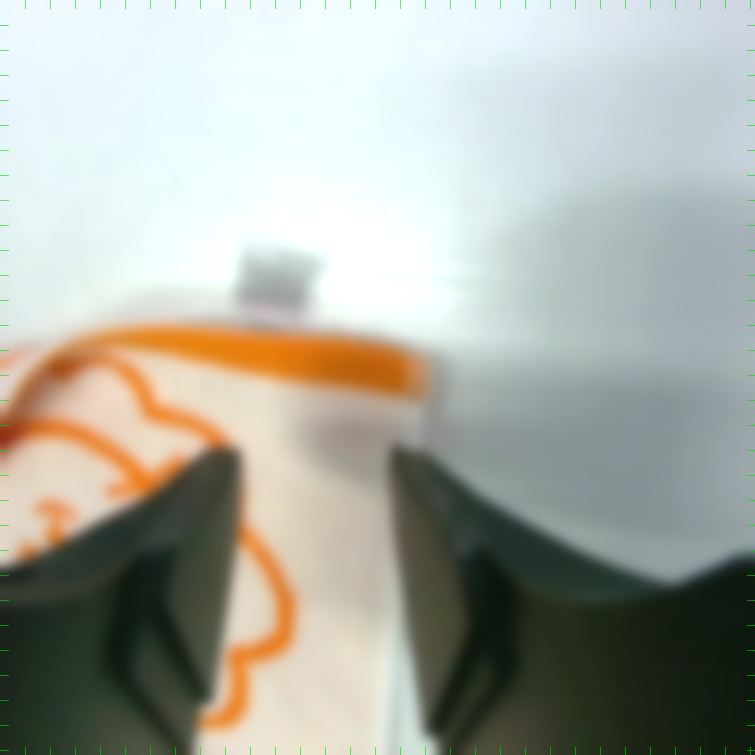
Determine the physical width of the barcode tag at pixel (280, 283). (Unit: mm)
roughly 29 mm
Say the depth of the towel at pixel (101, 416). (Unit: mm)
roughly 217 mm
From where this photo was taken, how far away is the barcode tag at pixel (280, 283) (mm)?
roughly 189 mm
